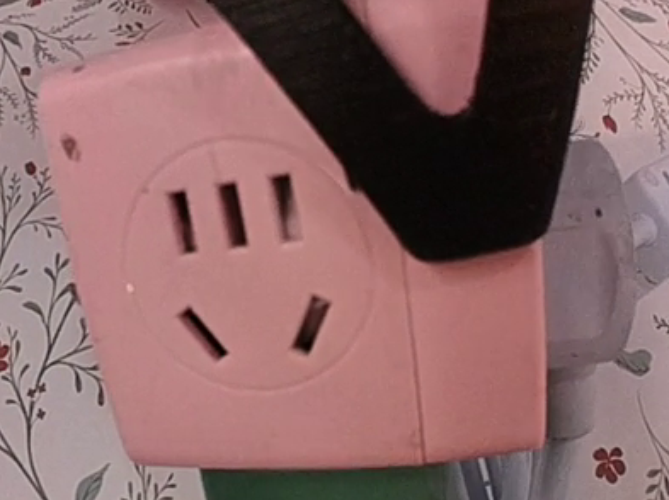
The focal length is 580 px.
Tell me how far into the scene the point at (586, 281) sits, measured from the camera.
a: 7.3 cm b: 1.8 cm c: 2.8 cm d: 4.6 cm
a
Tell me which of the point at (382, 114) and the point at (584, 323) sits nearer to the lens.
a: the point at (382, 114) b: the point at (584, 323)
a
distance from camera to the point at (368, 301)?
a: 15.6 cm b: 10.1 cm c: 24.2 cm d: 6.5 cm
d
